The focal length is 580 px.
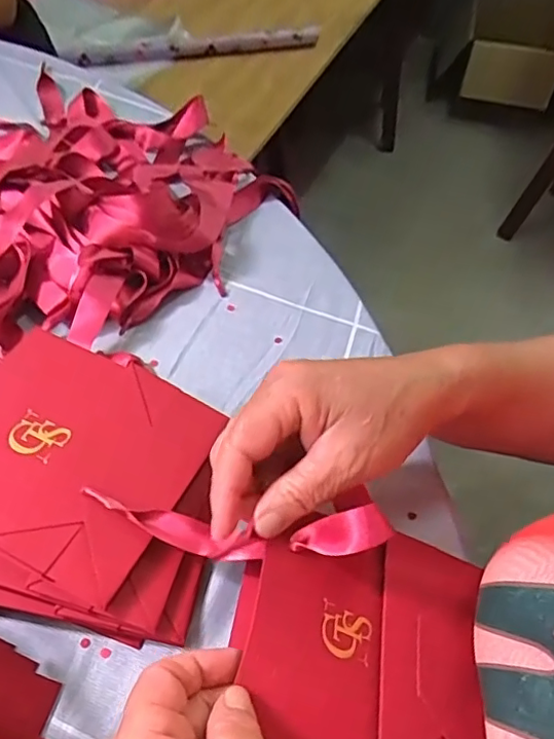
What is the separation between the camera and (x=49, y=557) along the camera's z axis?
0.270 metres

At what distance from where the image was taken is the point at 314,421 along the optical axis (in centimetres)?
27.4

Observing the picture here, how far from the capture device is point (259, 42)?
4.949ft

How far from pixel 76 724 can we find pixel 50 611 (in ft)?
0.192

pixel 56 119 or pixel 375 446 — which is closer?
pixel 375 446

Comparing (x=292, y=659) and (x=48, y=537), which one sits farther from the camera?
(x=48, y=537)

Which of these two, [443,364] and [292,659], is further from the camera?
[443,364]

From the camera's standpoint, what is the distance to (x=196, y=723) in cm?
20.2

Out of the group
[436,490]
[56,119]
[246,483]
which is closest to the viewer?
[246,483]

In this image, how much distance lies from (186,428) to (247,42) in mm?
1381

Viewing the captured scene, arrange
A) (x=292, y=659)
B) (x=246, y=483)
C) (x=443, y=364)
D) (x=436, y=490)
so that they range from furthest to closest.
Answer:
(x=436, y=490)
(x=443, y=364)
(x=246, y=483)
(x=292, y=659)

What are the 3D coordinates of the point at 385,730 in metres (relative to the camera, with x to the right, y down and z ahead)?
(0.049, 0.162, 0.231)

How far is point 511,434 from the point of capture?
35.0 centimetres

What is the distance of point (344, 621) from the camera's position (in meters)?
0.264

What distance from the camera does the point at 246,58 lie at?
59.99 inches

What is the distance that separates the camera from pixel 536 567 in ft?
0.847

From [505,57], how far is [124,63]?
1666 millimetres

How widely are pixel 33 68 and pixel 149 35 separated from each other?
0.919 meters

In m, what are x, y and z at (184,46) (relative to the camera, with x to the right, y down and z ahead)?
(-0.223, -0.675, 1.547)

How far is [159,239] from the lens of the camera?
46.5 cm

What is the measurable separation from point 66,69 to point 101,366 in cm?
45.5

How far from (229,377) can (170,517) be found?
0.476 feet

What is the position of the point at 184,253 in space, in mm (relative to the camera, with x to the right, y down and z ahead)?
(-74, -78, 480)
